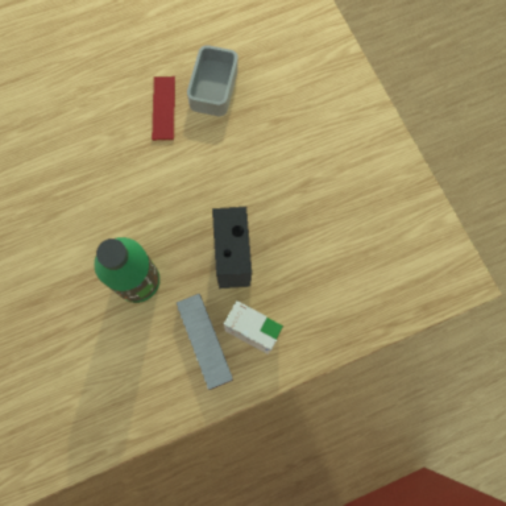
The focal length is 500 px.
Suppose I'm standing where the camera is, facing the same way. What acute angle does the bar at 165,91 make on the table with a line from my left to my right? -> 89 deg.
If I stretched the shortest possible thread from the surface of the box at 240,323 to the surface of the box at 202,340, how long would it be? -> 1.2cm.
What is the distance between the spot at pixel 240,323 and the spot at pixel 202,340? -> 7.1cm.
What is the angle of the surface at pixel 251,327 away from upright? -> 89 deg.
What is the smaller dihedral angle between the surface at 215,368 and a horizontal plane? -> 0 deg.
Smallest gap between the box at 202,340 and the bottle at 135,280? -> 3.1cm.
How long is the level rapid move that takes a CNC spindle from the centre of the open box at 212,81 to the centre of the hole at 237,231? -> 23.8cm.
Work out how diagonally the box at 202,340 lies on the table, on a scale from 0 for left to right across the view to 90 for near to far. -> 68 deg.
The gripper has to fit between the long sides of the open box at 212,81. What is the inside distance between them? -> 4.6cm.
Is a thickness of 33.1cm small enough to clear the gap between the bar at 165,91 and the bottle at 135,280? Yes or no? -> No.
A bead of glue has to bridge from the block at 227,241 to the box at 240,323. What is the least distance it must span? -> 2.8cm.
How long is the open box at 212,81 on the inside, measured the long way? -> 7.7cm.
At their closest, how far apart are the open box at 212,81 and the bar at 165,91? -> 2.0cm.
